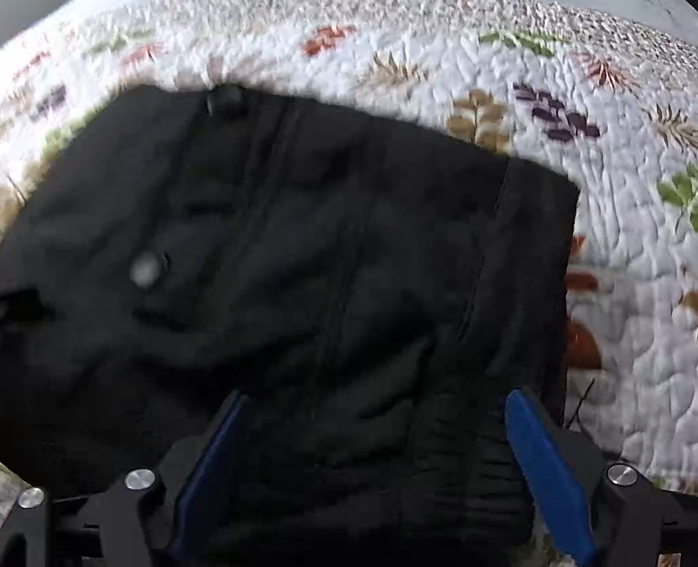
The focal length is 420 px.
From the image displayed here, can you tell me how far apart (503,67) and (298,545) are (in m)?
0.407

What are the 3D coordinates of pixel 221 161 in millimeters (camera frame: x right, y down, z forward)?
(-56, -53, 169)

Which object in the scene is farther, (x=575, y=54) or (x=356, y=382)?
(x=575, y=54)

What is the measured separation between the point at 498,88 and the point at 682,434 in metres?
0.304

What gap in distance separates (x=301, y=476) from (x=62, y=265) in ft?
0.489

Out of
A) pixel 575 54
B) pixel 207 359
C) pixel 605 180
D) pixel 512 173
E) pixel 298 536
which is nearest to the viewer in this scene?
pixel 298 536

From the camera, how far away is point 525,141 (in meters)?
0.274

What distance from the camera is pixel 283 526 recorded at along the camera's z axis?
0.108 meters

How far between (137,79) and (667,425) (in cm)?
60.5

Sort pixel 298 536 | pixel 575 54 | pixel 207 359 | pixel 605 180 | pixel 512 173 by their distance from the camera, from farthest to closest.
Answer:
pixel 575 54 > pixel 605 180 > pixel 512 173 > pixel 207 359 > pixel 298 536

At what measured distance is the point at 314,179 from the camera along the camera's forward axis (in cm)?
16.4

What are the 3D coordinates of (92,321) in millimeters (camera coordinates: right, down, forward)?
(-107, 15, 149)

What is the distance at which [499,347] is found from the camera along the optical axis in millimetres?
124

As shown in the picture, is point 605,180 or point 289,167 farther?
point 605,180

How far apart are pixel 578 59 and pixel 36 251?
504 mm

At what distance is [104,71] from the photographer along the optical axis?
457 millimetres

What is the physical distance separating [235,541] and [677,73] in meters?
0.606

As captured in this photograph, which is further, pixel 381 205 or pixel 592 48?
pixel 592 48

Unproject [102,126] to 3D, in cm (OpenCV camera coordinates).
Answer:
(-15.9, -9.9, 21.7)

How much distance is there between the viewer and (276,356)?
134mm

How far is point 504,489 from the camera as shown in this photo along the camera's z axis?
3.96 inches

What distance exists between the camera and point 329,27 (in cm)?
45.9

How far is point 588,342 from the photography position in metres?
0.184
